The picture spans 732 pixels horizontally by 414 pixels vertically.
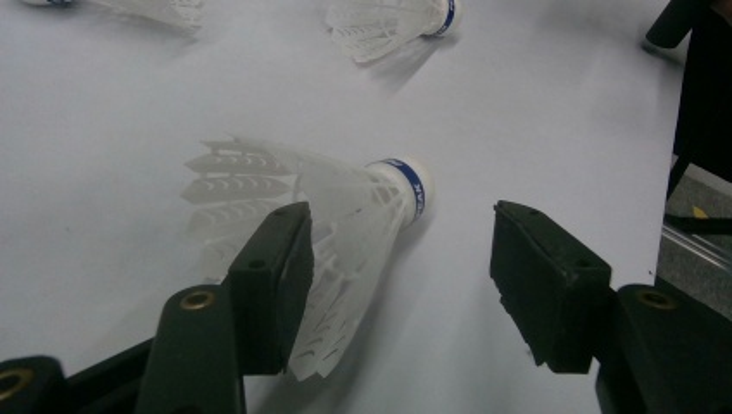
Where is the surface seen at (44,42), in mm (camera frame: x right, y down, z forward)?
(-145, -74, 167)

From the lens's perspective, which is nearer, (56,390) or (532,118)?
(56,390)

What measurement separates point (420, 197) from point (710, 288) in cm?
142.9

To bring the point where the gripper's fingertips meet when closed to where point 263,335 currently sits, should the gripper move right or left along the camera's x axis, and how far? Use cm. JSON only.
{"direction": "left", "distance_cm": 2.8}

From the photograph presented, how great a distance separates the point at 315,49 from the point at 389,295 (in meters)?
0.146

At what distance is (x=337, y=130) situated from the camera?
174 millimetres

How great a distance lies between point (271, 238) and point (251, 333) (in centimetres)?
1.9

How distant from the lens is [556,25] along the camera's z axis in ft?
0.961

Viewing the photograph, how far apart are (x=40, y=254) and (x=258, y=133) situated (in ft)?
0.282

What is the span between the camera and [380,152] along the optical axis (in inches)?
6.74

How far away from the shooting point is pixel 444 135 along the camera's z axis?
18.8cm

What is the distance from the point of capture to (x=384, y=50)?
218 millimetres

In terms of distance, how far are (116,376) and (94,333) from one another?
0.065m

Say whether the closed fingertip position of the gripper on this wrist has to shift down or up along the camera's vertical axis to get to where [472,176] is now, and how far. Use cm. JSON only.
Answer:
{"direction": "up", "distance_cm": 2.2}

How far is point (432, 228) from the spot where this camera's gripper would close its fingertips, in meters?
0.042

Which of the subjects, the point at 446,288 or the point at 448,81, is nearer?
the point at 446,288

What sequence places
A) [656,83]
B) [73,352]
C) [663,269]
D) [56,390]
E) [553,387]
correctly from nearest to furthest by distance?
[56,390], [73,352], [553,387], [656,83], [663,269]

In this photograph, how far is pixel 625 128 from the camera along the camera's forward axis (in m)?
0.227

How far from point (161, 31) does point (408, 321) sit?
184 millimetres

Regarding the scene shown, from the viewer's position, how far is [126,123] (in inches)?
5.97

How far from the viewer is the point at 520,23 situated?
28.1 cm

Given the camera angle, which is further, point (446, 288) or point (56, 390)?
point (446, 288)

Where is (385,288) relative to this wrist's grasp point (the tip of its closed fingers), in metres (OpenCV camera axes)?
(-0.003, 0.021, 0.019)

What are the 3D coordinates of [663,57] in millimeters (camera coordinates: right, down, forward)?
(237, -120, 297)

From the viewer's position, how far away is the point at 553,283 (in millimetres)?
71

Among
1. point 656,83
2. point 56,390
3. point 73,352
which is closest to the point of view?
point 56,390

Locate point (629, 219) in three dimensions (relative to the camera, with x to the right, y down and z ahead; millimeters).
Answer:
(127, 6, 180)
